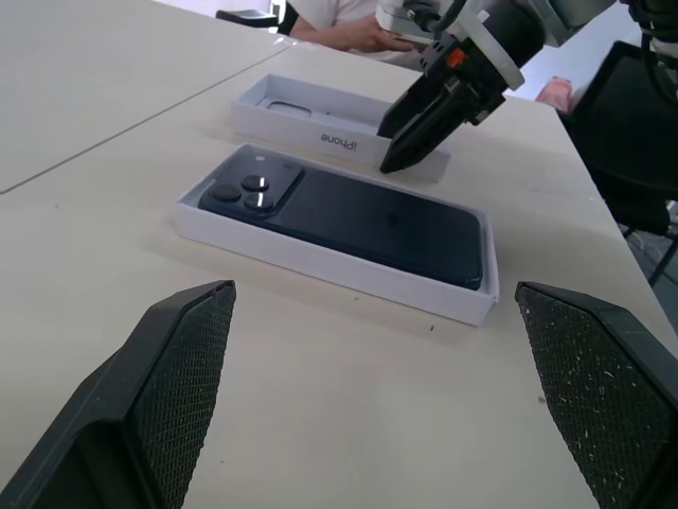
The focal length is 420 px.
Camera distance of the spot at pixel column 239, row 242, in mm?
I'd estimate 219 mm.
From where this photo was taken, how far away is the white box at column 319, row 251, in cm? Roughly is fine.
Depth: 21 cm.
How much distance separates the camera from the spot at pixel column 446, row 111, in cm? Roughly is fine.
Looks like 29 cm.
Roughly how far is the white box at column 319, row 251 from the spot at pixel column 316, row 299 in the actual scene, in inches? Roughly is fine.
Around 1 in, point to point.
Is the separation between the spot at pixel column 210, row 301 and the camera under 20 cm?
yes
